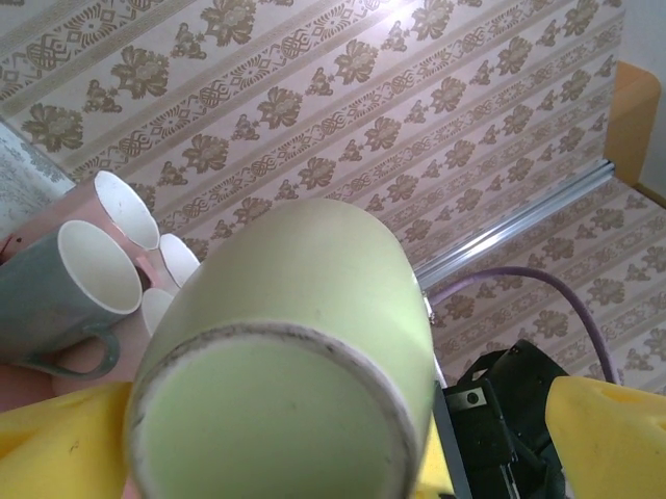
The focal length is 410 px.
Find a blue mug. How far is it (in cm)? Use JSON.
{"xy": [73, 283], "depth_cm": 26.6}
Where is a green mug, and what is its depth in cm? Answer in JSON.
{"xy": [283, 385], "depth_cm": 7.6}
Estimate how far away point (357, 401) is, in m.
0.076
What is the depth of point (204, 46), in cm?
53.1
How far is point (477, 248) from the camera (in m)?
1.011
